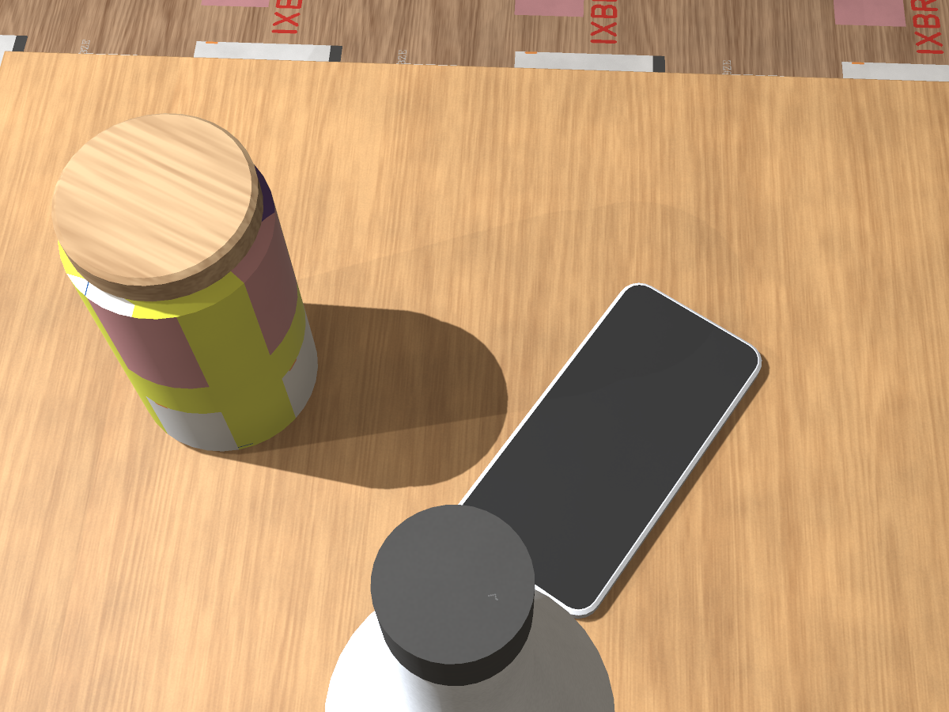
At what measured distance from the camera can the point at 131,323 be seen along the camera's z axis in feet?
1.54

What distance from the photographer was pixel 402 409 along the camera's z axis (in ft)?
1.92

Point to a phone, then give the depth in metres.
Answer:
[614,441], 0.566 metres

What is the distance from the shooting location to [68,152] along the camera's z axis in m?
0.65

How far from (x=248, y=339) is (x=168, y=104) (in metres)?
0.22

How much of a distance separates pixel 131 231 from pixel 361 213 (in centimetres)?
19.0

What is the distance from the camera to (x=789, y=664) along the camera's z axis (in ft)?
1.73

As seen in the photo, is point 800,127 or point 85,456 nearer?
point 85,456

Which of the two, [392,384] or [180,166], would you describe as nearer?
[180,166]

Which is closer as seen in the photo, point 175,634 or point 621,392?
point 175,634

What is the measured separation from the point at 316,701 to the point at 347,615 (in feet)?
0.12

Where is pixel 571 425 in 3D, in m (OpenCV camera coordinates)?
(0.043, 0.030, 0.570)

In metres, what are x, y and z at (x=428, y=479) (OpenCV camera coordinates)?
(-0.020, 0.054, 0.569)

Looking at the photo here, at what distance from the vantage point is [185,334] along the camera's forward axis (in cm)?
47.5

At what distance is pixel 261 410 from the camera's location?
548mm

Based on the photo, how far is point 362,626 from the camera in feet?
1.13

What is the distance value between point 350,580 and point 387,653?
251 mm

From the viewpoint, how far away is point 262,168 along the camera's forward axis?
2.119 feet
